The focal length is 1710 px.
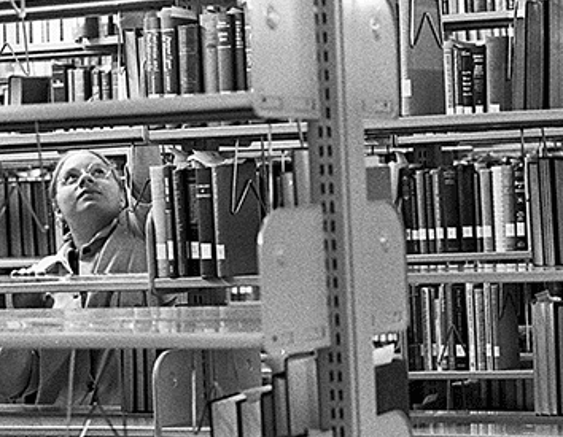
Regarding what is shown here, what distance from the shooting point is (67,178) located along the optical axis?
523 centimetres

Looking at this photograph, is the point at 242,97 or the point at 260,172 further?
the point at 260,172

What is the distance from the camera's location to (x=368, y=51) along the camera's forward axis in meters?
3.08

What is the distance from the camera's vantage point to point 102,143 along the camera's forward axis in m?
5.77

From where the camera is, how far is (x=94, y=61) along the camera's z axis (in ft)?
21.4

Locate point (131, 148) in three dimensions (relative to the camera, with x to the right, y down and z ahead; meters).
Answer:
(-0.48, -0.22, 5.49)

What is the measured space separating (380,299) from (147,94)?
166 centimetres

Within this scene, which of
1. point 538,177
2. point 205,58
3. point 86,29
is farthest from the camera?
point 86,29

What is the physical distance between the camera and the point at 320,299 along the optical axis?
9.76ft

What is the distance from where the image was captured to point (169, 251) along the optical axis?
450cm

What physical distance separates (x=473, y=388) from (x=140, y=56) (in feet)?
5.11

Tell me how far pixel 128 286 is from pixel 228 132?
0.56m

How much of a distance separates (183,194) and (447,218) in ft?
3.38

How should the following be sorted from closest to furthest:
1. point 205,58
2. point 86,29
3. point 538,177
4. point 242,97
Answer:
point 242,97
point 205,58
point 538,177
point 86,29

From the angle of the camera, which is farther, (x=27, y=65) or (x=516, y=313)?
(x=27, y=65)

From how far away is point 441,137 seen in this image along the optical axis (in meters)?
5.49

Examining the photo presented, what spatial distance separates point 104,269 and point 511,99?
4.62 ft

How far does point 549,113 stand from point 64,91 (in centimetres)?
237

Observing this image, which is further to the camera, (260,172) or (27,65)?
(27,65)

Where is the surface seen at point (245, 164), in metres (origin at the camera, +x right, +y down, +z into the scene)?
(-0.09, -0.14, 4.28)

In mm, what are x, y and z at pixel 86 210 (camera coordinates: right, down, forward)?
(-592, -24, 5253)

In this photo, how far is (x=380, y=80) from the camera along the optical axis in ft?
10.2

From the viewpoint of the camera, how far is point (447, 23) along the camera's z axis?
5.56 m
